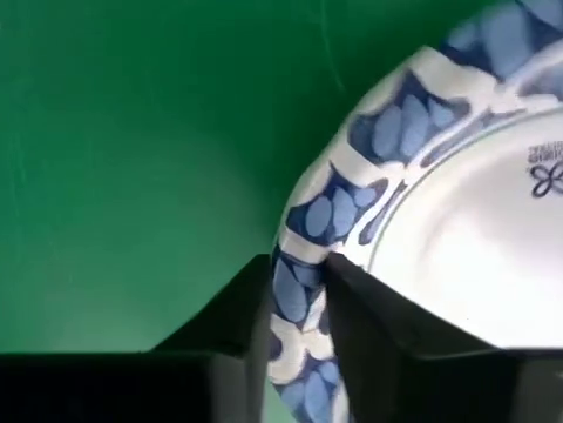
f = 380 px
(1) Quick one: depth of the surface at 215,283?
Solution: About 14.4 centimetres from the camera.
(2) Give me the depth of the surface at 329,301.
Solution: 9.7 centimetres, roughly.
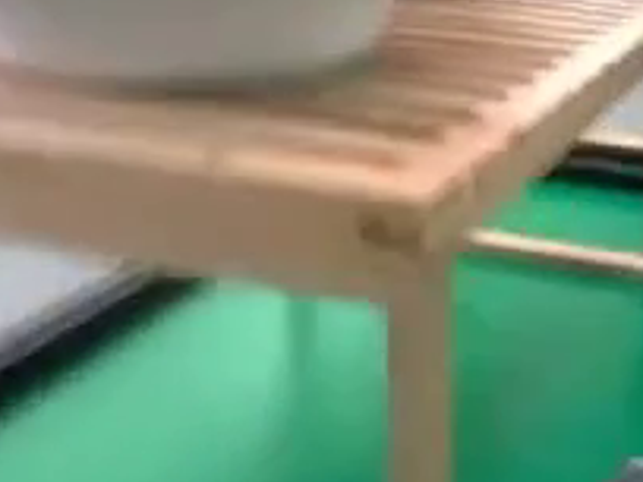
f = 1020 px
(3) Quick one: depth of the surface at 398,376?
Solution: About 24.2 centimetres from the camera.
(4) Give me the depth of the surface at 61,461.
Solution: 45.6 centimetres, roughly.
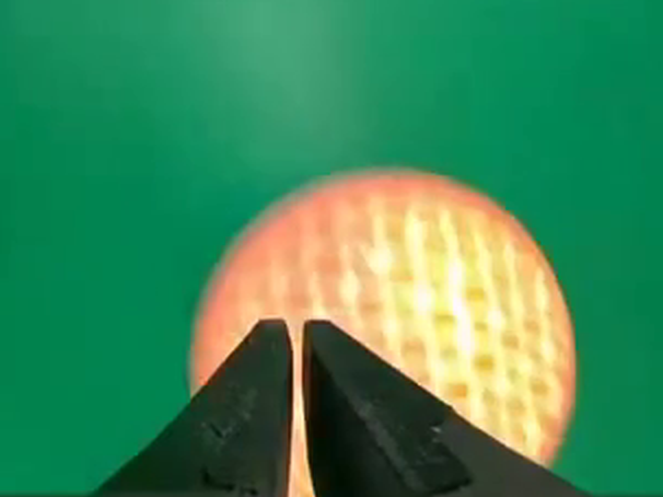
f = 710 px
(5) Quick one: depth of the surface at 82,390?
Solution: About 27.5 centimetres from the camera.
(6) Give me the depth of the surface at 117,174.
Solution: 26.4 centimetres, roughly.
